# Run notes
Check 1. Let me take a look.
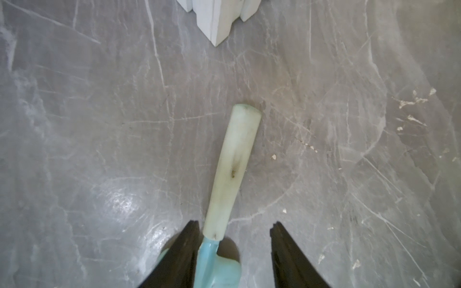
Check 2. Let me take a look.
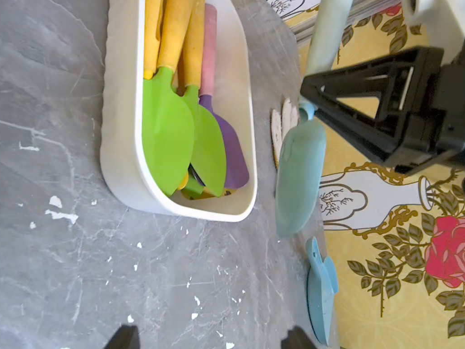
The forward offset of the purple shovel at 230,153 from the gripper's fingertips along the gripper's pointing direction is 23.2 centimetres.
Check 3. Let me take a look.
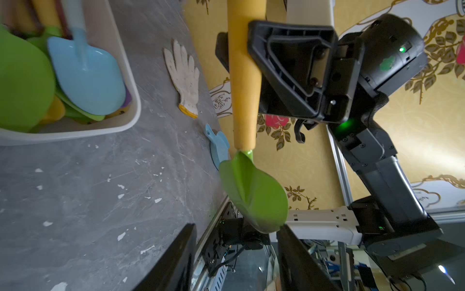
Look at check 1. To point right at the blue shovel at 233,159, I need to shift 0.1 centimetres to the right and 1.9 centimetres up.
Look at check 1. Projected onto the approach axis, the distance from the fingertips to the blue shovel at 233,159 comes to 4.2 centimetres.
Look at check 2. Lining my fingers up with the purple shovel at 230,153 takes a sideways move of 2.9 centimetres to the right.
